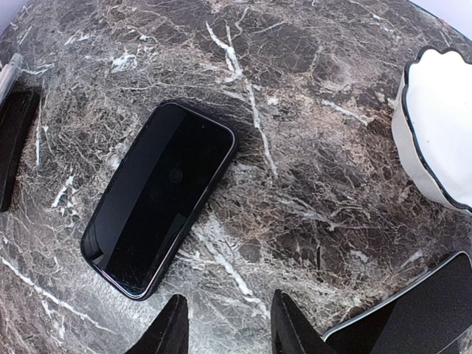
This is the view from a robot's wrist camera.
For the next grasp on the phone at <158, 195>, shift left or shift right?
Measured against the claw, the phone at <158, 195> lies left.
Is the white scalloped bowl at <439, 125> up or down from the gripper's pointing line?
To aim directly at the white scalloped bowl at <439, 125>, the end effector must shift, in its own frame, up.
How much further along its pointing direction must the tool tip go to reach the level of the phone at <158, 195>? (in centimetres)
In the pointing direction, the distance still to close between the jaws and the phone at <158, 195> is 9.4 cm.
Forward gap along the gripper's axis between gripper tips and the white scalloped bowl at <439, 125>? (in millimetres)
Depth-wise, along the approach, the white scalloped bowl at <439, 125> lies in front of the fingers by 91 mm.
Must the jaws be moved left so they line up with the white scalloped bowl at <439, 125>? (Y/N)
N
